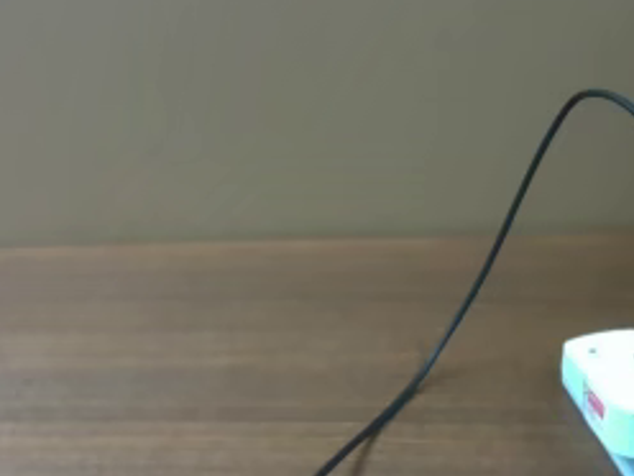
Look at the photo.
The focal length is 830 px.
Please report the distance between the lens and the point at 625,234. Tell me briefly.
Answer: About 58.9 cm.
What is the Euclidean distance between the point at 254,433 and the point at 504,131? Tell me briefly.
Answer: About 29.2 cm.
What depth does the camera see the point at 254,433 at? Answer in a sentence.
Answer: Its depth is about 42.3 cm.
